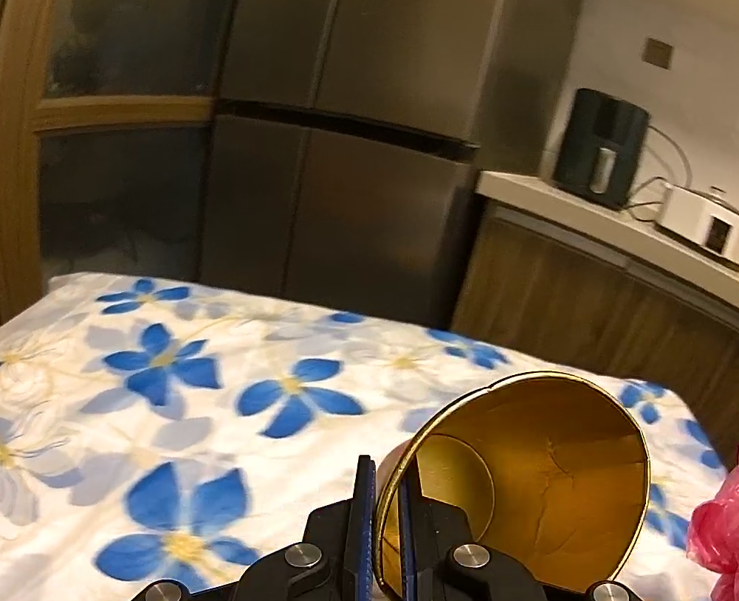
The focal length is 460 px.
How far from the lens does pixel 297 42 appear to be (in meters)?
0.884

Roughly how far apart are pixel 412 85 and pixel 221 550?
0.806 metres

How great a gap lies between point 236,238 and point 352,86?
497 mm

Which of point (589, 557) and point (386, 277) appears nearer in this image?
point (589, 557)

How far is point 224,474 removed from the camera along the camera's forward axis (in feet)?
0.795

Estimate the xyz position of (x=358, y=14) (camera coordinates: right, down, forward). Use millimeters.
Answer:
(-28, -592, 791)

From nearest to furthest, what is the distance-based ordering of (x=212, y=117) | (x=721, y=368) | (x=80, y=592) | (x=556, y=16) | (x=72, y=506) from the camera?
(x=80, y=592) < (x=72, y=506) < (x=721, y=368) < (x=556, y=16) < (x=212, y=117)

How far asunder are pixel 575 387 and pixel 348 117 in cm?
86.5

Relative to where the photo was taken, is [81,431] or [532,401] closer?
[532,401]

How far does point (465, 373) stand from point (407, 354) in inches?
2.30

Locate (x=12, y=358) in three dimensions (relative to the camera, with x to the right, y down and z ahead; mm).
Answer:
(-290, 35, 278)

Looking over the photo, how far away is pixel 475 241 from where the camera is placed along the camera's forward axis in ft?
3.084

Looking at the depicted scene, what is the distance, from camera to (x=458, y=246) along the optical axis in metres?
0.913

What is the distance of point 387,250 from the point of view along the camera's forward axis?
0.899 meters

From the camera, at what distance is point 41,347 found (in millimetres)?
303

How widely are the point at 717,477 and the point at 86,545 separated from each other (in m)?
0.538

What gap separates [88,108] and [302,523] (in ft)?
3.374

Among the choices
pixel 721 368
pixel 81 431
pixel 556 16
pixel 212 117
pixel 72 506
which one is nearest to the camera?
pixel 72 506

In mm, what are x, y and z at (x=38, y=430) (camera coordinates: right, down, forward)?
(-215, 75, 223)

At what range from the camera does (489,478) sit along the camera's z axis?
0.449 ft

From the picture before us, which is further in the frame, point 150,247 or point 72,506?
point 150,247

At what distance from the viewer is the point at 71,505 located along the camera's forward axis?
0.610 ft

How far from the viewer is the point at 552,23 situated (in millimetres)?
908
